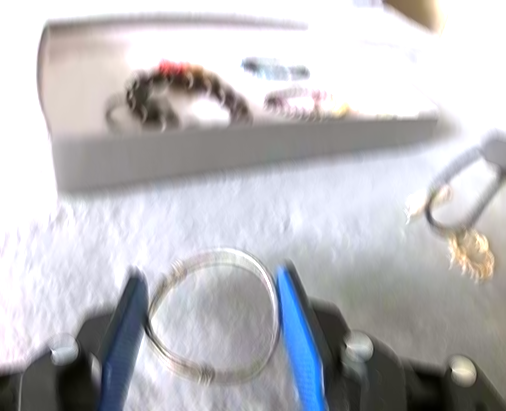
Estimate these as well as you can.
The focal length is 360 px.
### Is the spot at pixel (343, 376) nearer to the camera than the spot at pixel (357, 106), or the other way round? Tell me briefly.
the spot at pixel (343, 376)

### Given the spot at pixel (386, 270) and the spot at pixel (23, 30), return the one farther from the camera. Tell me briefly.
the spot at pixel (23, 30)

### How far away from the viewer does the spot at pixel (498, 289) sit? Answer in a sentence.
It's about 18.8 centimeters away.

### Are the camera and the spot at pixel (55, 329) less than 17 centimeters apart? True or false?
true

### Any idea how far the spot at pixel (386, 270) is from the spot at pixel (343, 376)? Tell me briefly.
11.5 centimeters or so.

